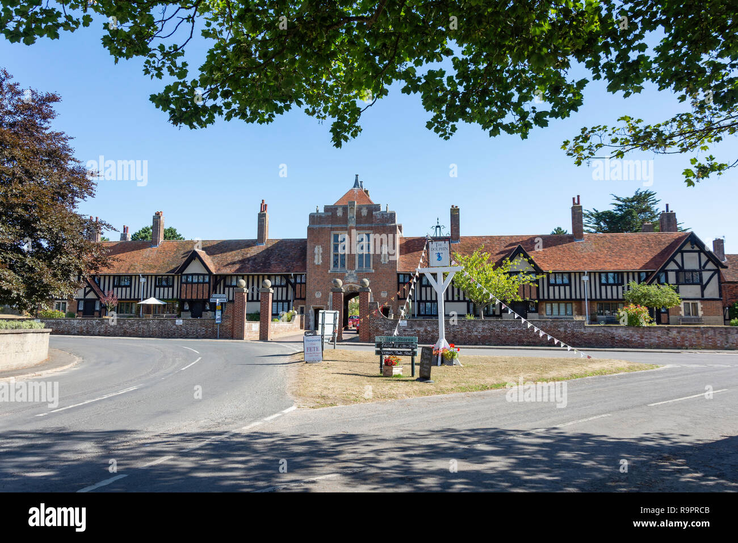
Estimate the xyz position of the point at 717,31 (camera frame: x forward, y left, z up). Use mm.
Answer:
(6125, -4826, 3318)

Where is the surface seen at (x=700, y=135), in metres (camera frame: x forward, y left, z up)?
(7.43, -5.56, 2.28)

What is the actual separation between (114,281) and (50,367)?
30117 millimetres

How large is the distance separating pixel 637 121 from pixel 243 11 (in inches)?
259

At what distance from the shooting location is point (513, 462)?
5.74m

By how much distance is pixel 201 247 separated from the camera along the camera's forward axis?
147ft

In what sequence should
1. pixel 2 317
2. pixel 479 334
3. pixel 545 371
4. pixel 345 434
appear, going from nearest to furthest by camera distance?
pixel 345 434 → pixel 545 371 → pixel 2 317 → pixel 479 334

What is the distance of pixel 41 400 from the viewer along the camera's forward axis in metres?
9.94

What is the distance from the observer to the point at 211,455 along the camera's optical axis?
588 centimetres

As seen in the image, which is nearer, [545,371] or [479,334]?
[545,371]

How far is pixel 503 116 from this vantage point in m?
7.50

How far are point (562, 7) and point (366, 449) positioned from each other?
7.11 m

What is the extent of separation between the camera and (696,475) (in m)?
5.29

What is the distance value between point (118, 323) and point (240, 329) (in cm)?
955

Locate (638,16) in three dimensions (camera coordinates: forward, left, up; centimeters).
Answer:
(641, -391, 369)

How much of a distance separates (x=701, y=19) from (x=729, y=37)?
446 millimetres

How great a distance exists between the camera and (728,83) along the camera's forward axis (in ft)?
22.2

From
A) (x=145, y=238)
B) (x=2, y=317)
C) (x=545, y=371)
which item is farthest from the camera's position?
(x=145, y=238)

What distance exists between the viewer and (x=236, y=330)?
29.6 m

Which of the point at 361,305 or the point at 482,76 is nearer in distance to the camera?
the point at 482,76

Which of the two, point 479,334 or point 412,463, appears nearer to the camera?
point 412,463

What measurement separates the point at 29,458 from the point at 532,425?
25.2 ft

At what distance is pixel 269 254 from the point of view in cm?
4347
